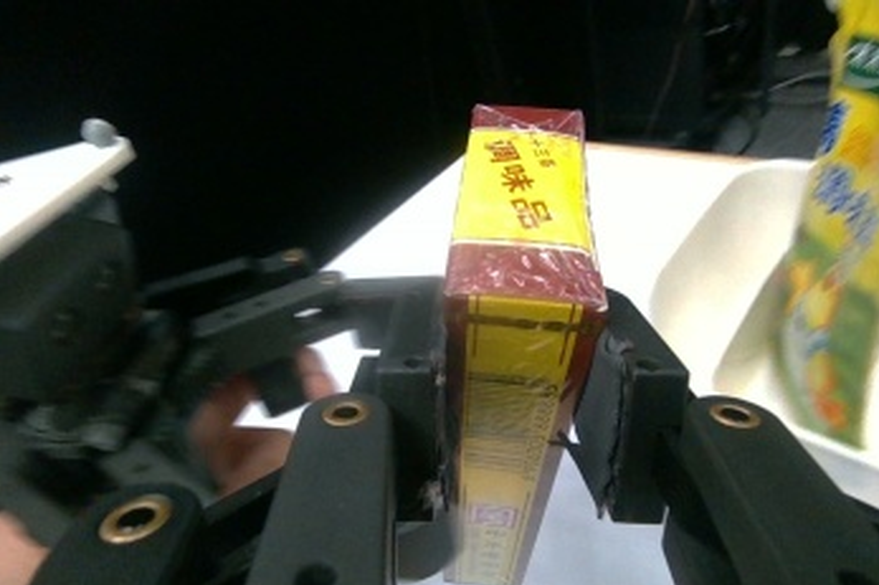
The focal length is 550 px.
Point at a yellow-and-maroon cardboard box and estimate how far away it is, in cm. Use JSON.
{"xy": [525, 295], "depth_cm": 8.2}
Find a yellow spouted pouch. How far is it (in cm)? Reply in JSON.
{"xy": [839, 269], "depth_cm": 21.4}
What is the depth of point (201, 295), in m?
0.181
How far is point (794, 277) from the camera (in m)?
0.257
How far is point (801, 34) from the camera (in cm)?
187.8
